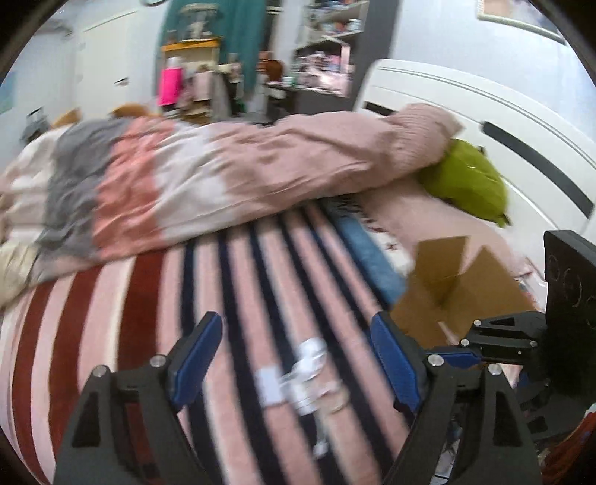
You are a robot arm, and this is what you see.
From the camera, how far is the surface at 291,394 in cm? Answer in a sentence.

The camera's distance to the surface at 291,394 comes out to 25.2cm.

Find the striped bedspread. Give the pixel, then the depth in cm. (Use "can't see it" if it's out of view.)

149,298, 31.7cm

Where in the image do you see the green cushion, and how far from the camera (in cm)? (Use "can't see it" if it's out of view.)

469,182, 50.4cm

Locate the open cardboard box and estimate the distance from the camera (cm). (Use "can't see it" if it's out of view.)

447,294, 34.3cm

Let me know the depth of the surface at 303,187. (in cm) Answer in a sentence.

The z-distance from the camera to the surface at 303,187 is 46.7cm.

